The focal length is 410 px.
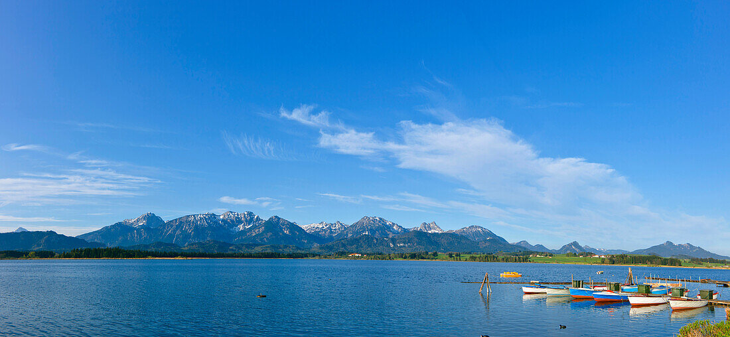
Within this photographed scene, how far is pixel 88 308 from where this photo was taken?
7544 cm

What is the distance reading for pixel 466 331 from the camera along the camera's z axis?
58.6 metres

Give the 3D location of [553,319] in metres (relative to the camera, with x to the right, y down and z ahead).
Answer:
(32.06, 25.64, 70.12)

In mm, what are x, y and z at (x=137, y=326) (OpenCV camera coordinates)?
(-32746, 22707, 59500)

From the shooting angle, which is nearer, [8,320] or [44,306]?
[8,320]

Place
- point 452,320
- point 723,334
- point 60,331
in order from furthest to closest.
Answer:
point 452,320, point 60,331, point 723,334

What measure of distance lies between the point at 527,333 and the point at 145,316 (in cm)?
5935

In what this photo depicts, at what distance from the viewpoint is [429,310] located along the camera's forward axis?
78562 millimetres

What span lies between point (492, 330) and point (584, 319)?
22245mm

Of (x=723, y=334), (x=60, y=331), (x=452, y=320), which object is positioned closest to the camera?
(x=723, y=334)

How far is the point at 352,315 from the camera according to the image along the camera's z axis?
72062mm

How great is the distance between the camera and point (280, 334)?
181ft

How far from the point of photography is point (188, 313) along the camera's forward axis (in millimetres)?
71250

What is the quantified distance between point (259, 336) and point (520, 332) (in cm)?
3635

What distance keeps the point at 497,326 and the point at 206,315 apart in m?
47.1

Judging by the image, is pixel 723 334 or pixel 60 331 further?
pixel 60 331

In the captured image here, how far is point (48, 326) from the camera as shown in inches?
2279

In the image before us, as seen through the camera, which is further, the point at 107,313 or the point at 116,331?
the point at 107,313

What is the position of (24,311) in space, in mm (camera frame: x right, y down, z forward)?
(-57905, 24348, 70312)

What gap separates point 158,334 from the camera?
54.4 metres

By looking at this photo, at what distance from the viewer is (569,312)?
7800cm

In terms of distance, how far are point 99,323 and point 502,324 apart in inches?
2390

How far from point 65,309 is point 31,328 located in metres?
18.5
